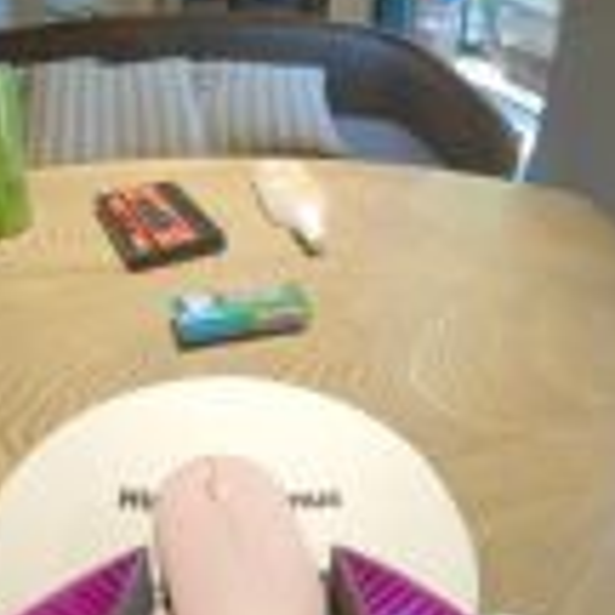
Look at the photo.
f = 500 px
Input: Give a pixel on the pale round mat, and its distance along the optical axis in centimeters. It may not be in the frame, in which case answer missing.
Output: (122, 486), 21.0 centimetres
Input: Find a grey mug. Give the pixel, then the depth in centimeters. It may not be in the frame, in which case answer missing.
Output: missing
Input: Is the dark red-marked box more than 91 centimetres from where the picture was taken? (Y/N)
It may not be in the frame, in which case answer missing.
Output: N
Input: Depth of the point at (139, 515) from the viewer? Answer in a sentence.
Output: Relative to the camera, the point at (139, 515) sits at a depth of 20.0 centimetres.
